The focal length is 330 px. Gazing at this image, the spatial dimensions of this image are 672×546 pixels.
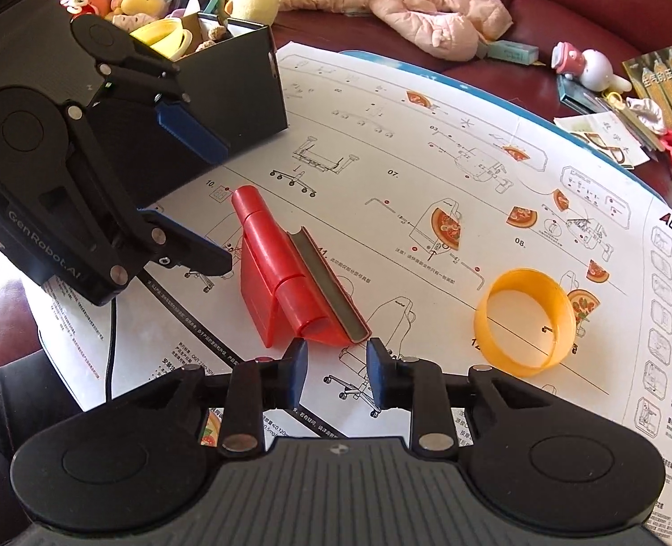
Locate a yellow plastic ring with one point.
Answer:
(524, 322)

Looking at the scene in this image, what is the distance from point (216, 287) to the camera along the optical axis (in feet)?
0.787

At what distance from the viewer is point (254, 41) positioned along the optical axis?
0.228 metres

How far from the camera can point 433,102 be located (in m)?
0.374

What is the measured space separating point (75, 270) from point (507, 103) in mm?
506

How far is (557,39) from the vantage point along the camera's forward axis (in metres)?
0.557

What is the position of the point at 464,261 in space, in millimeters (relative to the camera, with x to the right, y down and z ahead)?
(103, -9, 254)

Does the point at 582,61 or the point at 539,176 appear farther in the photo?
the point at 582,61

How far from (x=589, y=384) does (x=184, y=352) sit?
308 millimetres

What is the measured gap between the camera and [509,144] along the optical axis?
338 mm

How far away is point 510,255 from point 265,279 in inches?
8.22

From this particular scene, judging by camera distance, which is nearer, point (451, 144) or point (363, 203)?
point (363, 203)

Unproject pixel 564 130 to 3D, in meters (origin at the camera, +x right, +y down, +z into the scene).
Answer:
(0.329, -0.203, 0.366)

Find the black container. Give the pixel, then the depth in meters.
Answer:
(241, 106), 0.270 meters

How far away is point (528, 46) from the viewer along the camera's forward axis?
59.5 cm

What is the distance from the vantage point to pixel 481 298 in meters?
0.236

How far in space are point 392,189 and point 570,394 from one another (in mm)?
231

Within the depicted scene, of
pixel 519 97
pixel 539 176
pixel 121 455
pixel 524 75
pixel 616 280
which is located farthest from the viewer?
pixel 524 75

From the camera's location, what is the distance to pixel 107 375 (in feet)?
0.654
